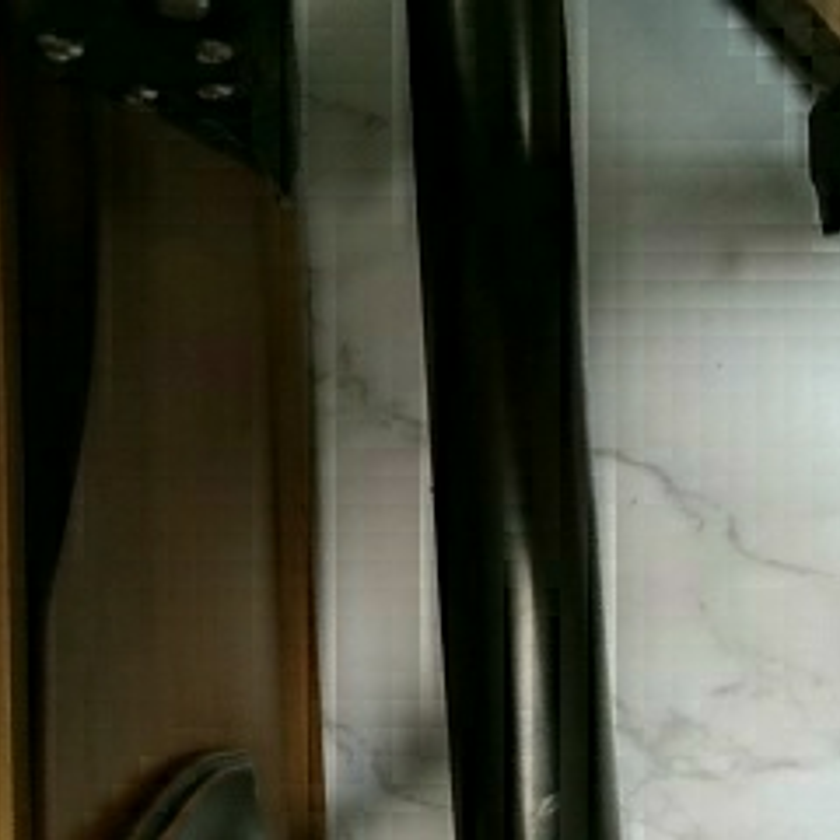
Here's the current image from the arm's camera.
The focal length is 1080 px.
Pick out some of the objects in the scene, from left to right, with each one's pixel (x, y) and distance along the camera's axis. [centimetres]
1. wooden board: [183, 621]; 15.6 cm
2. black metal tube: [519, 586]; 13.9 cm

